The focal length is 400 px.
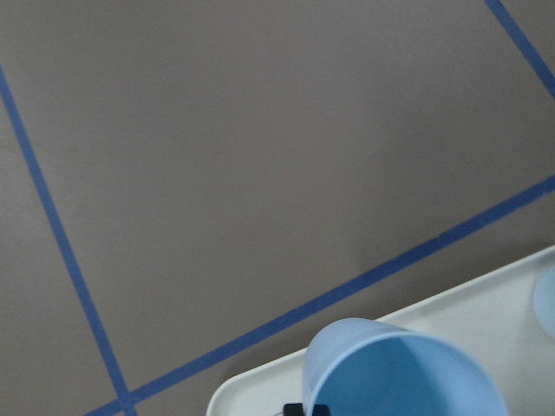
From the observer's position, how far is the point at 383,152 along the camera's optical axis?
313 mm

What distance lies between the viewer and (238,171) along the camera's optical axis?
1.075 feet

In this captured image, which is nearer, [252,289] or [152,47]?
[252,289]

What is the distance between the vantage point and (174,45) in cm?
35.3

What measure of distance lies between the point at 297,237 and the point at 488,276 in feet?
0.45

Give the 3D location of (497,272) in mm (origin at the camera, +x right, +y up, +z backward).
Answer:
(152, -43, -280)

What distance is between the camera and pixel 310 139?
0.32m

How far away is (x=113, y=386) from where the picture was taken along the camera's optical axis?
0.31 metres

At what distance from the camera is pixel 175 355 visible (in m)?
0.31

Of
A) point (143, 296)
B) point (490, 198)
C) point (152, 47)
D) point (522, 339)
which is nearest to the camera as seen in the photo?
point (522, 339)

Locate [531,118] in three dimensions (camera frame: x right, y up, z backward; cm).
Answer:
(19.0, 6.9, -30.2)

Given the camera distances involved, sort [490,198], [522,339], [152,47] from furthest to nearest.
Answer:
[152,47] → [490,198] → [522,339]

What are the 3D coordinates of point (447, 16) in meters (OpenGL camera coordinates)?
(0.136, 0.155, -0.323)

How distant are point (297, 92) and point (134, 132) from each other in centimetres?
14.3

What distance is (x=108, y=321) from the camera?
323 millimetres

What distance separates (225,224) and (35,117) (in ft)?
0.67

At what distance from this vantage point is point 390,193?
30.8 cm

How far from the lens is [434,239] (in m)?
0.30

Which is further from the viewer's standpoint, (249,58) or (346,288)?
(249,58)

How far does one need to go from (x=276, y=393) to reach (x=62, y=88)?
1.045ft

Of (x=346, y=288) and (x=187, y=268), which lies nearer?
(x=346, y=288)

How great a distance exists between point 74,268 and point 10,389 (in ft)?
0.36

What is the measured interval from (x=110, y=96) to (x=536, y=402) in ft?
1.32
